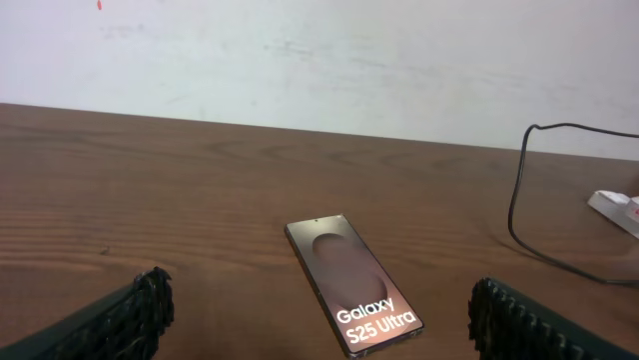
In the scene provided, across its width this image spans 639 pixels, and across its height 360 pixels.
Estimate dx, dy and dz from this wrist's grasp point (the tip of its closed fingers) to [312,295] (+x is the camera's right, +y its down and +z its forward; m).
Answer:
(-0.008, 0.072, 0.203)

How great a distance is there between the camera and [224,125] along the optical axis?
564 mm

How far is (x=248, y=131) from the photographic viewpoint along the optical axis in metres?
0.563

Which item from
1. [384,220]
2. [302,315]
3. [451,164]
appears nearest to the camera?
[302,315]

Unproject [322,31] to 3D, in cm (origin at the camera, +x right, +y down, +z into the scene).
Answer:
(0.2, -24.0, 52.0)

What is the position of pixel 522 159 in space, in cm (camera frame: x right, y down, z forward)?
(40.5, -4.3, 65.0)

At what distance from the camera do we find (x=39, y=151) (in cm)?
40.7

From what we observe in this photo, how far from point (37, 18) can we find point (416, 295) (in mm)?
605

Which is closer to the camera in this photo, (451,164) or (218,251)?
(218,251)

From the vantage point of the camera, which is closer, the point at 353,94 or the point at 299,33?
the point at 299,33

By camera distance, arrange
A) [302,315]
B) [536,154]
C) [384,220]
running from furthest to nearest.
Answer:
[536,154], [384,220], [302,315]

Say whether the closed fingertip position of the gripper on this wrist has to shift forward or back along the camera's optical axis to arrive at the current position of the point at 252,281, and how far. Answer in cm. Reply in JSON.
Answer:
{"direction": "forward", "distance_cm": 20.4}

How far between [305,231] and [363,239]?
0.236 feet

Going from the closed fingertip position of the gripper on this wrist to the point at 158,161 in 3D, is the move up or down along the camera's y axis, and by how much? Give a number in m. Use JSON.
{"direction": "up", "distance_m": 0.060}

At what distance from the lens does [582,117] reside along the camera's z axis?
711 millimetres

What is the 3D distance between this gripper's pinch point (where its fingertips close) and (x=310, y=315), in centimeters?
20.4

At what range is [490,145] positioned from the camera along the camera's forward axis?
706 millimetres

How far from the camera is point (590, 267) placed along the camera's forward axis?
412mm

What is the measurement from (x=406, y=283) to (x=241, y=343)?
17.3 cm

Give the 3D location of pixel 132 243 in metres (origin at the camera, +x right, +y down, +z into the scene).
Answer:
(-0.183, 0.061, 0.311)

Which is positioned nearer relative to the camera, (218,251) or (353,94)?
(218,251)

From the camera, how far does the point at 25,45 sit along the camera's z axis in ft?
1.501

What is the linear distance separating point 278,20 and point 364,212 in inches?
12.76

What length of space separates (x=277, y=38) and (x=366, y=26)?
0.486 ft

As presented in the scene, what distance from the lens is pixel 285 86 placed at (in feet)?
1.826

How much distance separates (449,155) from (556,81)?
272mm

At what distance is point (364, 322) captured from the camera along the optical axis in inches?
10.80
